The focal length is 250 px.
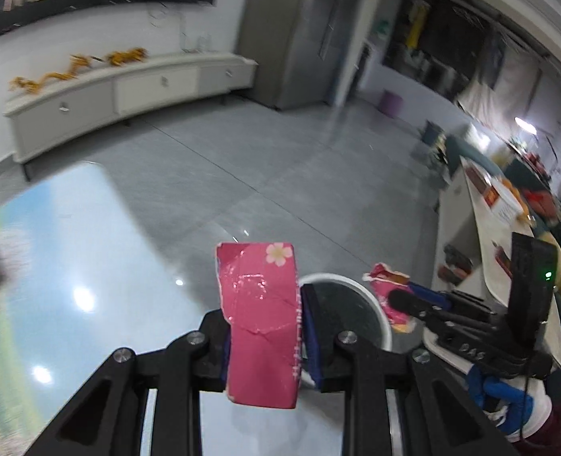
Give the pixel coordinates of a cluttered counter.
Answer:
(493, 213)

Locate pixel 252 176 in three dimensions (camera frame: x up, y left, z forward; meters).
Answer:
(0.245, 0.130, 1.152)

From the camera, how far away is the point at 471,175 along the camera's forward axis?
890mm

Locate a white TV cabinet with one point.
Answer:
[123,92]

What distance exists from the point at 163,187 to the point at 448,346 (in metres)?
1.050

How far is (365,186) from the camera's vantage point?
1.360m

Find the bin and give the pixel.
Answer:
(352, 309)

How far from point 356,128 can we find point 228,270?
2.374m

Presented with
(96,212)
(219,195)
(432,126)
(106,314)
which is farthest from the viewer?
(432,126)

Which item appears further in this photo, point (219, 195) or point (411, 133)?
point (411, 133)

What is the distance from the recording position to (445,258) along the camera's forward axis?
0.862 meters

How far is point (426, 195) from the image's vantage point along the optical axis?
1564 mm

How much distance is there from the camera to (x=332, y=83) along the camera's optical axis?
2.297 metres

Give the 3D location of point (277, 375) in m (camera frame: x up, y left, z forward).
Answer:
(-0.058, 0.001, 0.085)

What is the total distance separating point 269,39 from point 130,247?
6.521 feet

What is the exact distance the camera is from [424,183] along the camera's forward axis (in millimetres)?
1706

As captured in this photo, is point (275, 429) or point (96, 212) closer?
point (275, 429)

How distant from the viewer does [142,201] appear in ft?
2.841

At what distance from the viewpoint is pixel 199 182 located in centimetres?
102.6

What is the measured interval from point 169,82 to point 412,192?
173.0cm
